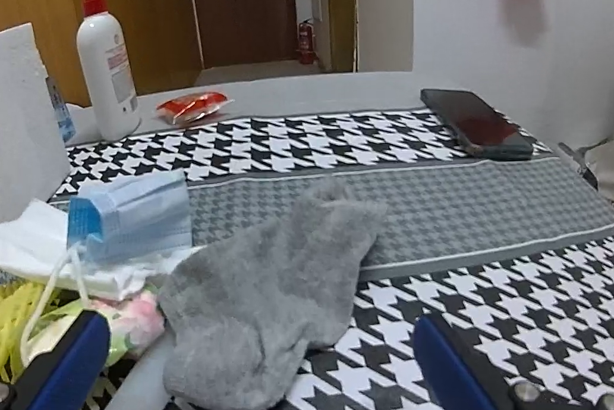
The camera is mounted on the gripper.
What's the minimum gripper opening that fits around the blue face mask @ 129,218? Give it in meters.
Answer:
0.041
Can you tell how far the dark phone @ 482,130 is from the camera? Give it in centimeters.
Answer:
30.4
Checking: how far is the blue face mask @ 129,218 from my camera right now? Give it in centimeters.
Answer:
16.8
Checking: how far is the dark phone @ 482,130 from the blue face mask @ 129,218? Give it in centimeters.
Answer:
32.3
